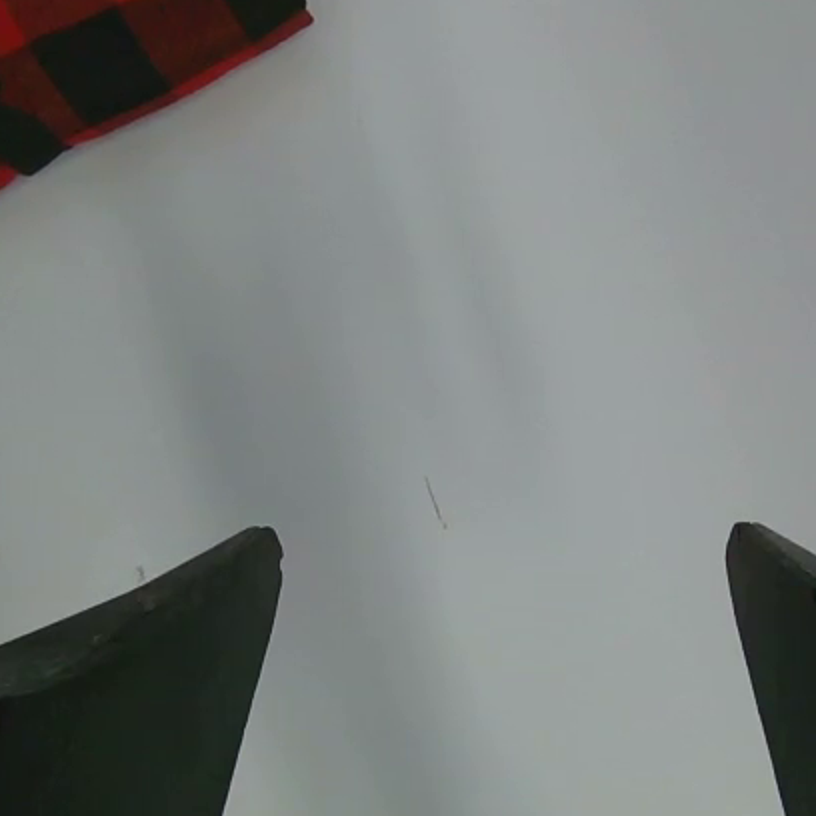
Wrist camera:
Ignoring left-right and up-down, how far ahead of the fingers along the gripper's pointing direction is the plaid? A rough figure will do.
The approach-axis offset between the TCP and the plaid is 24 centimetres.

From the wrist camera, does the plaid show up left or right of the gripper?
With the gripper as reference, the plaid sits to the left.

